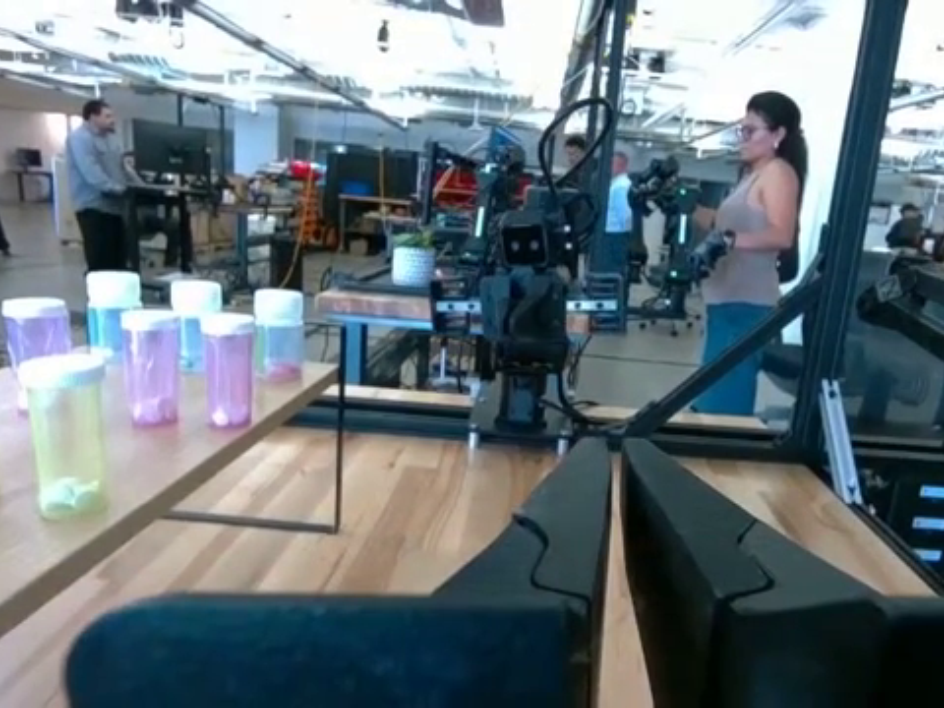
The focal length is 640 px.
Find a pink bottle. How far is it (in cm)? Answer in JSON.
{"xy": [229, 327], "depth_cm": 34.0}
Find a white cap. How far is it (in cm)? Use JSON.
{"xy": [65, 370], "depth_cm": 24.0}
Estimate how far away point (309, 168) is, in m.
4.35
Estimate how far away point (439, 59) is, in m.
4.24
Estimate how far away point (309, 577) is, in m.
0.47
